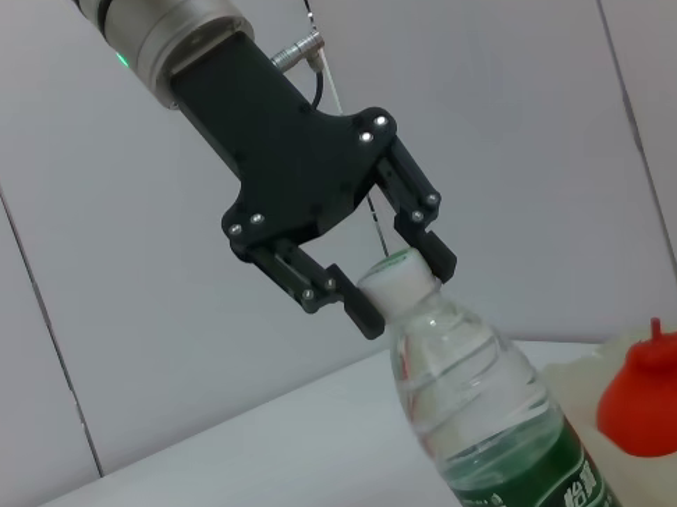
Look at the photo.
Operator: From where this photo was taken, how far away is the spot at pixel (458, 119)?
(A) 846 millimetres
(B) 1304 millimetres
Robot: A
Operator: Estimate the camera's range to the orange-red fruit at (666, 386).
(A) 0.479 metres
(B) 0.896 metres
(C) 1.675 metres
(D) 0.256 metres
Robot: A
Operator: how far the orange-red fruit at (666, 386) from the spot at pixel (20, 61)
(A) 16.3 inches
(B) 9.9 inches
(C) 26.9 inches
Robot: C
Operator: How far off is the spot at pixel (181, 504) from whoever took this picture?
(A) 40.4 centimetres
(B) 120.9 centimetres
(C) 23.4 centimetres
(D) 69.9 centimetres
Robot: D
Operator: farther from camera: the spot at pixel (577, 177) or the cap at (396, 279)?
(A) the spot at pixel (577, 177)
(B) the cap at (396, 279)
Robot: A
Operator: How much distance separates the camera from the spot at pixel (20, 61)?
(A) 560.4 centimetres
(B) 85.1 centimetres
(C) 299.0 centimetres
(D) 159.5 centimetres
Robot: B
